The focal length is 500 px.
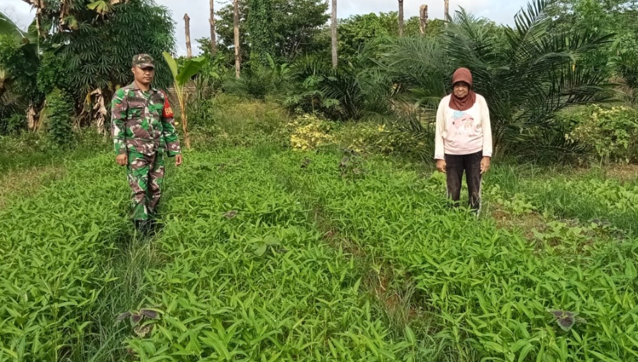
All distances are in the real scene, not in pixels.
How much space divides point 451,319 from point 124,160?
3456 millimetres

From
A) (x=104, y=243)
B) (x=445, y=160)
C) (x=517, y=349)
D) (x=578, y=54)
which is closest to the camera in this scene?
(x=517, y=349)

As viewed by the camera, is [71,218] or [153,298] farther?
[71,218]

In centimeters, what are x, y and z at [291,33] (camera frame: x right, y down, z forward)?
(-181, -978, 3304)

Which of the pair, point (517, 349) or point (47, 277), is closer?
point (517, 349)

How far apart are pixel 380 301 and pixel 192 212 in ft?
7.29

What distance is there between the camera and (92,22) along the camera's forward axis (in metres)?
12.3

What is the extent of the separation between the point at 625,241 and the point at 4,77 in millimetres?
13680

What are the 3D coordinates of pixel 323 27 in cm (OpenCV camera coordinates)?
(33, -1029, 3352)

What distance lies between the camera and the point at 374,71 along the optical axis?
11.9 meters

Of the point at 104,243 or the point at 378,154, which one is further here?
the point at 378,154

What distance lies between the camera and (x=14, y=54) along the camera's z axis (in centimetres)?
1183

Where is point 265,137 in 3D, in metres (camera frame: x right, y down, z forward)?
(-1.23, -1.02, 11.74)

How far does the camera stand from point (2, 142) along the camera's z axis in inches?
440

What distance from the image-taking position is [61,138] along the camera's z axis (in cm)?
1144

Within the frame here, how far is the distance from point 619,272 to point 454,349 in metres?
1.35

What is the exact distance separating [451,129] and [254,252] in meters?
2.39

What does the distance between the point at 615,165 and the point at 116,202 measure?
8.38m

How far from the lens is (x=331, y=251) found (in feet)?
12.4

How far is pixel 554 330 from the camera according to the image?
248 centimetres

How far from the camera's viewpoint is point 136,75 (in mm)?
4929

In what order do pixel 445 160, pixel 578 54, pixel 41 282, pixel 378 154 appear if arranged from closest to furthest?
pixel 41 282
pixel 445 160
pixel 578 54
pixel 378 154

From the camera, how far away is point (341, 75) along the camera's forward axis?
41.6 ft
